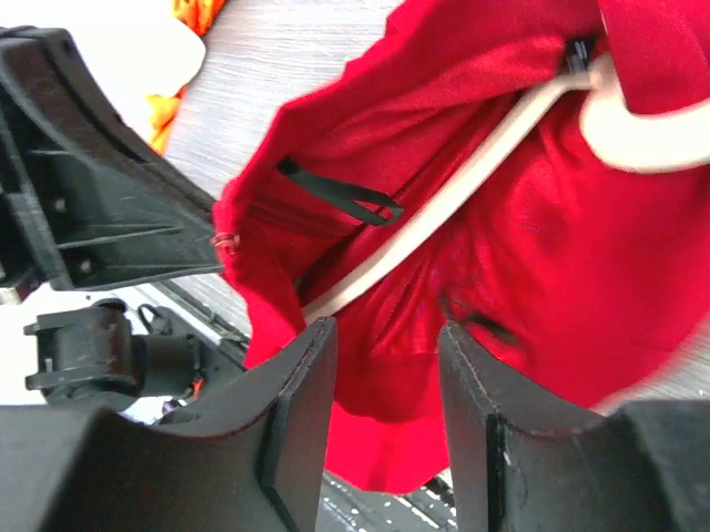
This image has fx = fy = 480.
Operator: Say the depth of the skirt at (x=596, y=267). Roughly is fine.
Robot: Approx. 26 centimetres
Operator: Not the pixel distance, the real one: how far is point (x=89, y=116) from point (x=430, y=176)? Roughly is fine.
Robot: Approx. 16 centimetres
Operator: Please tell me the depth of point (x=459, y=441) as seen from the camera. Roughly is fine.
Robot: Approx. 10 centimetres
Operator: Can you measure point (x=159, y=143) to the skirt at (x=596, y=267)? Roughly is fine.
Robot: Approx. 61 centimetres
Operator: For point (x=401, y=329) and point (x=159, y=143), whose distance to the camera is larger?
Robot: Point (x=159, y=143)
